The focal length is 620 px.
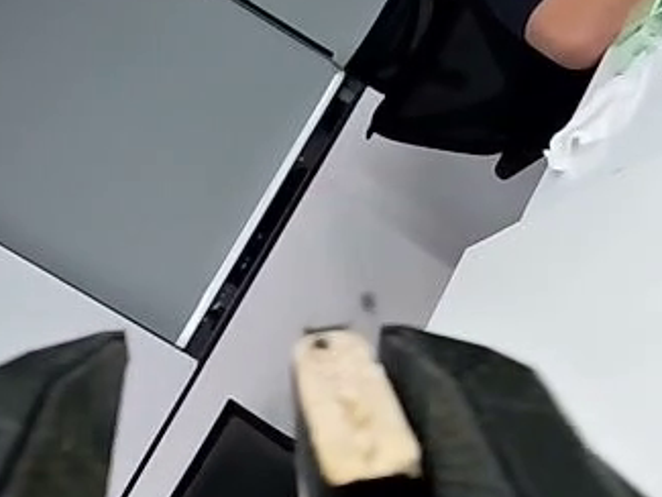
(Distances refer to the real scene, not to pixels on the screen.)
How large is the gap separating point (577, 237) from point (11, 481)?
61.2cm

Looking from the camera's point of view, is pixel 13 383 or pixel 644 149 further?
pixel 644 149

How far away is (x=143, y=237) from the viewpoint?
1764 mm

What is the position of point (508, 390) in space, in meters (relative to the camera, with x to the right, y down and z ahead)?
(0.019, 0.015, 0.068)

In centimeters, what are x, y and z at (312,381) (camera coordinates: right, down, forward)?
(-0.2, 1.7, 7.9)

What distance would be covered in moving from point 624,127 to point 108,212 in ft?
4.67

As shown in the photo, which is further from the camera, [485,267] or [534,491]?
[485,267]

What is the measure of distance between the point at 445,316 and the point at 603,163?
0.779 feet

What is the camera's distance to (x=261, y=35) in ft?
6.70

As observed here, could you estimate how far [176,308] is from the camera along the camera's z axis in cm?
174.0

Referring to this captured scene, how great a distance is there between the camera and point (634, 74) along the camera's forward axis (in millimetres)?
721

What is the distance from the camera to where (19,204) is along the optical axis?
1.68 m

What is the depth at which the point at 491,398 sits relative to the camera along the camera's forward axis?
0.217 ft

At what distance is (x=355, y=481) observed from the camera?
6.6 cm

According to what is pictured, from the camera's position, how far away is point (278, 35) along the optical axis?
2.06 m

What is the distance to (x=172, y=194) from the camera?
1.82 metres

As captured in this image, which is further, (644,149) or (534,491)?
(644,149)

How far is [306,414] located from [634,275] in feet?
1.54

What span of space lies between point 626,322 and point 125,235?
4.984 feet

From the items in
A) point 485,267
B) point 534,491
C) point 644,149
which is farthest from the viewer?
point 485,267

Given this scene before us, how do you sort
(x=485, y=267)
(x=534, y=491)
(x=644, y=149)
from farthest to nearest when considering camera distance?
(x=485, y=267) → (x=644, y=149) → (x=534, y=491)

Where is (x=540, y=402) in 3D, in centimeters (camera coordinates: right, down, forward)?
(2.1, 1.6, 6.7)

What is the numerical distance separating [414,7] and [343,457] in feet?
5.52
